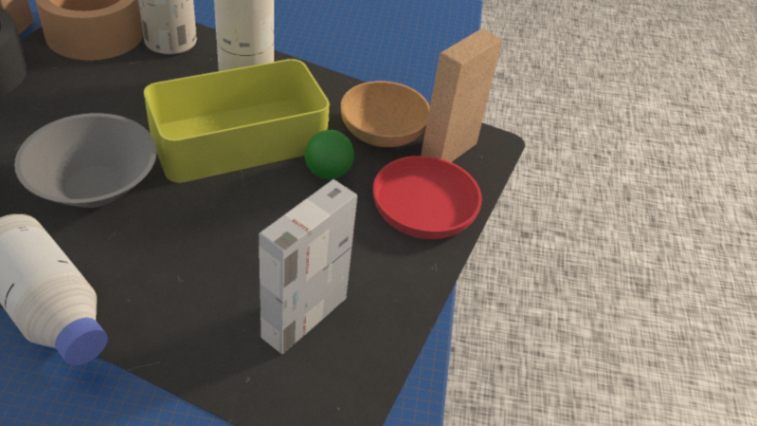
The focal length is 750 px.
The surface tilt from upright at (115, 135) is 40 degrees.
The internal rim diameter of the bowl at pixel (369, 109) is 0.079 metres.
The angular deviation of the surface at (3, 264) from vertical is 57 degrees.
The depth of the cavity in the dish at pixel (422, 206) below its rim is 0.012 metres.
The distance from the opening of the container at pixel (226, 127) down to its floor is 0.045 metres.
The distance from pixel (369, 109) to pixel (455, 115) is 0.110 metres.
